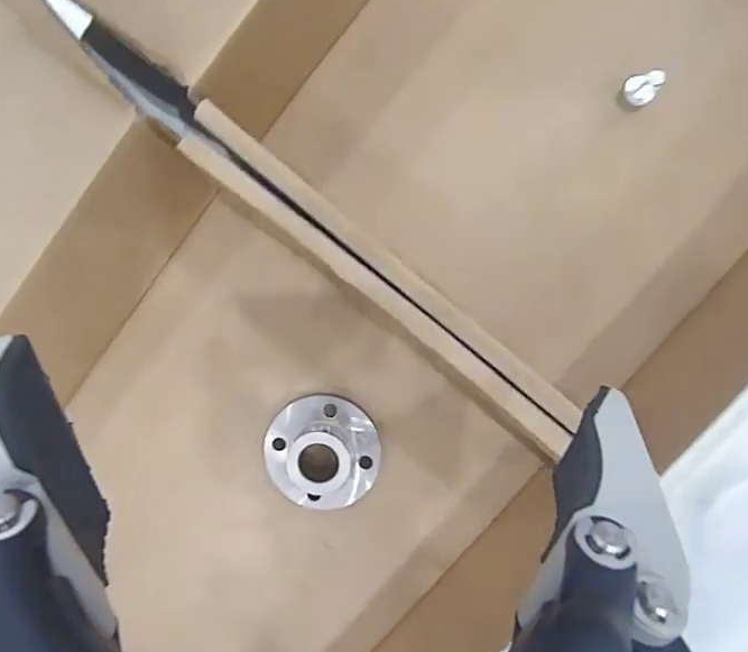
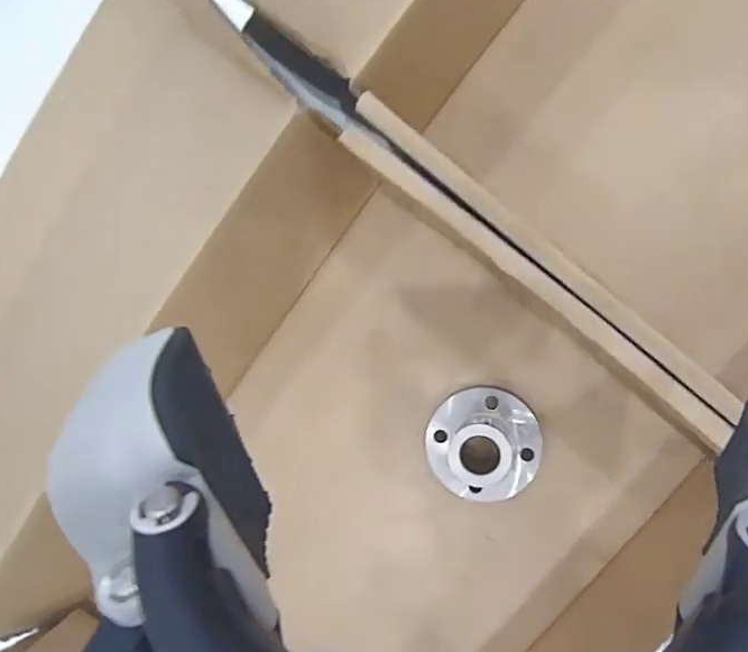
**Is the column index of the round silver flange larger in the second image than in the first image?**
yes

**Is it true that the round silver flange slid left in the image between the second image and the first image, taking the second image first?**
yes

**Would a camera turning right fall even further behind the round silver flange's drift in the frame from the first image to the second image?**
no

